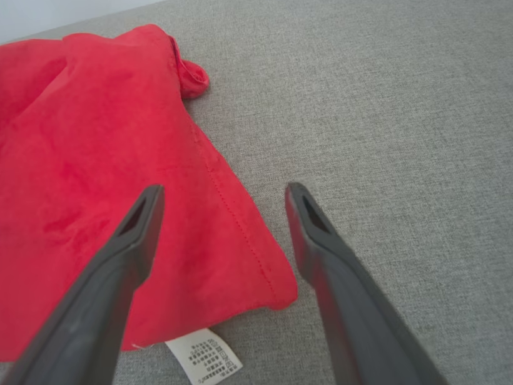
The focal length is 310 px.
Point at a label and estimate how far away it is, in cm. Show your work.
Pixel: (204, 355)
Endpoints: (182, 368), (225, 341)
Span in pixels = sqrt((225 - 182)**2 + (368 - 341)**2) = 51 px
Actual span ~ 2.2 cm
Distance from the camera = focal length * actual span / span in pixels = 310 * 2.2 / 51 = 13.4 cm
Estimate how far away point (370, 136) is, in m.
0.183
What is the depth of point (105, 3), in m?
0.507
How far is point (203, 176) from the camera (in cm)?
15.7
